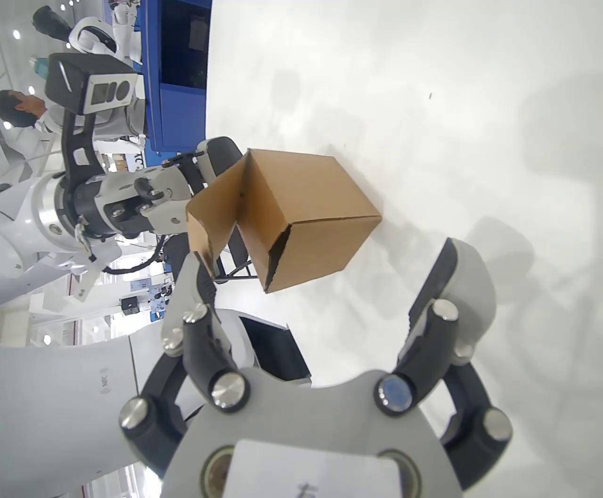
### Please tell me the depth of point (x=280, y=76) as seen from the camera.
~0.266 m.

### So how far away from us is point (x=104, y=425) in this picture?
~0.278 m.

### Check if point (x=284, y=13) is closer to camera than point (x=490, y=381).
No.

